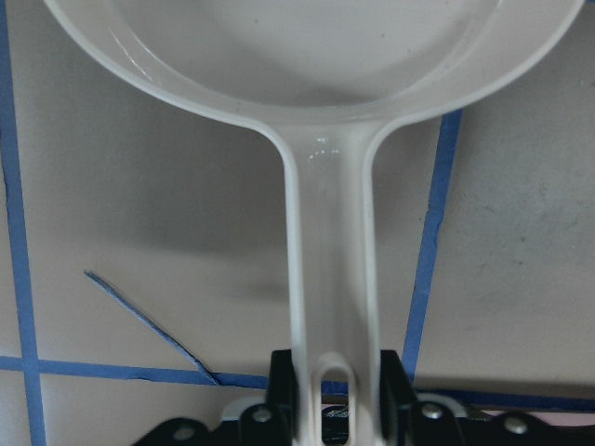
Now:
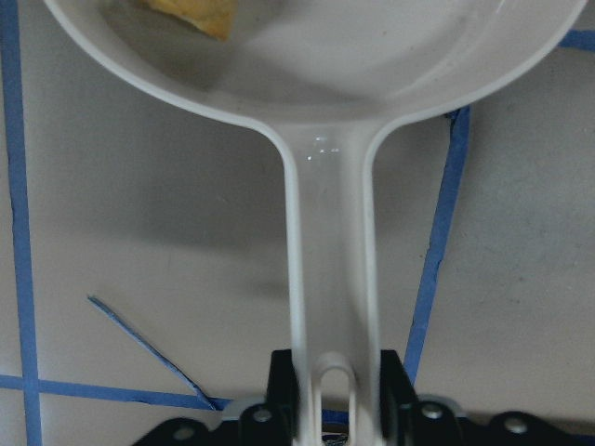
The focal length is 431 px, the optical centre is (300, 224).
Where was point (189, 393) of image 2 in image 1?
[191, 369]
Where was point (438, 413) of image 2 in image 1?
on the gripper
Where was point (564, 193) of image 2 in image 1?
[564, 151]
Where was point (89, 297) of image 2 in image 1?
[86, 272]
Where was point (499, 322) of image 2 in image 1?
[503, 286]
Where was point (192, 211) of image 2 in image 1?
[188, 181]
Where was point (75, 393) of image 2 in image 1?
[76, 372]
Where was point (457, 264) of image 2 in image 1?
[458, 227]
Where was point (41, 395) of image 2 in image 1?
[41, 375]
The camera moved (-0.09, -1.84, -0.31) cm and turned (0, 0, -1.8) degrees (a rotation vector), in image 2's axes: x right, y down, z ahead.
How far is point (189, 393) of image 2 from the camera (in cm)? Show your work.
Same point in image 1: (191, 369)
Lens distortion: small
Without the rotation = (191, 369) rotated by (0, 0, 1.8) degrees = (186, 366)
Disparity in y = 366 - 393 = -27 px
Pixels from centre = 366 - 224 = 142 px
Depth = (focal length * move down - pixels from centre * move ahead) / disparity = (431 * (-1.84) - 142 * (-0.31)) / (-27) = (-793.04 - (-44.02)) / (-27) = -749.02 / (-27) = 27.7 cm
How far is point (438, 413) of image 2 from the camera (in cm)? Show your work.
Same point in image 1: it moves with the camera, so can't triangulate
Estimated depth: about 11.1 cm
